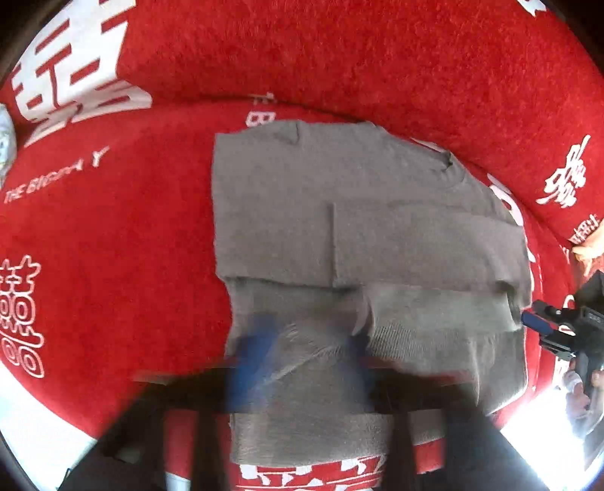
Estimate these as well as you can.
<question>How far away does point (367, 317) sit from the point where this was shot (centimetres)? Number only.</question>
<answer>19</answer>
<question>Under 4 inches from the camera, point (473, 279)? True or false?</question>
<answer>False</answer>
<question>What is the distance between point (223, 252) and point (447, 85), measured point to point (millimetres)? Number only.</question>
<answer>296</answer>
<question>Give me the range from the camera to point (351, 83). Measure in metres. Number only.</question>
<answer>0.21</answer>
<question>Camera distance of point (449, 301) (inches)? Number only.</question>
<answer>8</answer>
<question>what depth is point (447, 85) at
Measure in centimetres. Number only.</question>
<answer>17</answer>
